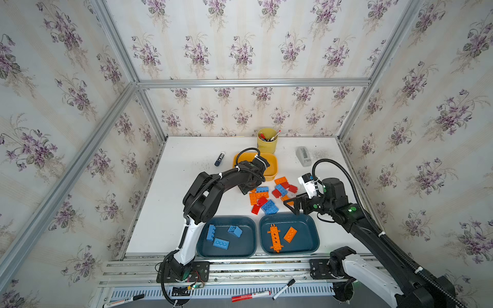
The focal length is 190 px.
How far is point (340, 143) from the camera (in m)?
1.274
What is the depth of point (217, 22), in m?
0.804
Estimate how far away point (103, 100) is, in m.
0.758
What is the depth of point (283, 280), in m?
0.728
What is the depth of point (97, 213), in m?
0.725
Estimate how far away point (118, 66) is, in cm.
84.4
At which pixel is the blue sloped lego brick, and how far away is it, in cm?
(236, 230), 81.4 cm
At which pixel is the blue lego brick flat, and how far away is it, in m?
(210, 237), 0.798 m
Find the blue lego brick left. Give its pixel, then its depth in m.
(222, 243), 0.804 m
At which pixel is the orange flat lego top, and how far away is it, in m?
(282, 180), 1.019 m
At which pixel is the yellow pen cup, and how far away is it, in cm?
(267, 137), 109.7 cm
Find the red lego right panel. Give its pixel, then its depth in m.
(285, 184), 0.987 m
